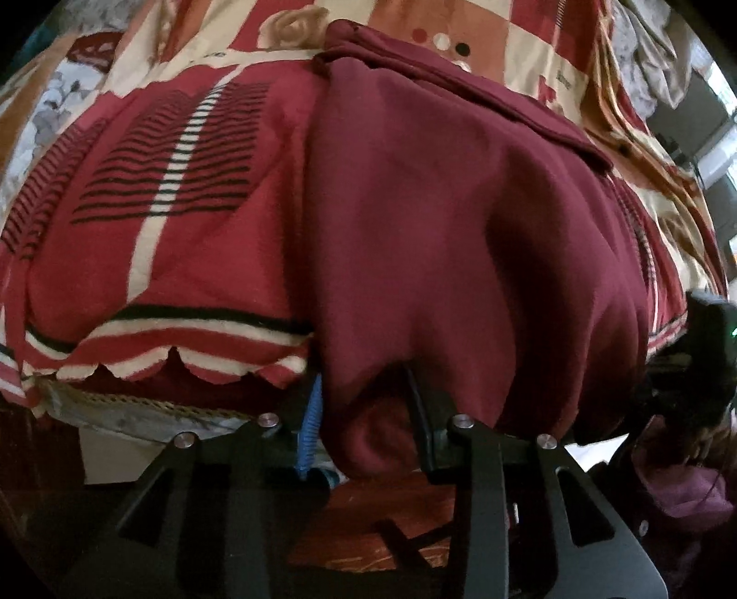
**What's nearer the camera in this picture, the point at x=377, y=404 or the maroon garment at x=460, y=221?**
The point at x=377, y=404.

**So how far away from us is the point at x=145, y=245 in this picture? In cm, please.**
10.4 cm.

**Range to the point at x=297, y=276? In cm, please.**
12.0 cm.

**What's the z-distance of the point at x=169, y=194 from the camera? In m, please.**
0.118 m.

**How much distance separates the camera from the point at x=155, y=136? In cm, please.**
12.5 cm.

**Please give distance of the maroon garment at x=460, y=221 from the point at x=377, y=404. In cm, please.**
10.1 cm.

